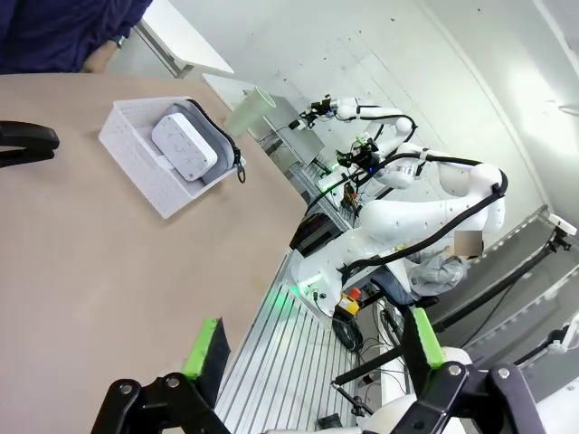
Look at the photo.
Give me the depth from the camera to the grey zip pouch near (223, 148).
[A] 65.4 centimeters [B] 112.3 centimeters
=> [A]
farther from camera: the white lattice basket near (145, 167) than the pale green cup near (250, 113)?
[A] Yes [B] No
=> [B]
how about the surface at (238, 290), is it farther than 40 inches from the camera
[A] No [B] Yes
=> [A]
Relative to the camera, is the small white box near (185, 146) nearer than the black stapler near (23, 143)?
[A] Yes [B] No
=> [B]
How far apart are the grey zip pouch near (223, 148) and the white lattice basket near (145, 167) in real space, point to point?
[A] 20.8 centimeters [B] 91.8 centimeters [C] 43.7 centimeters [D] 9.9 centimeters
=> [A]
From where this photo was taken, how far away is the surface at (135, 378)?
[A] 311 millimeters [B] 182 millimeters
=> [A]
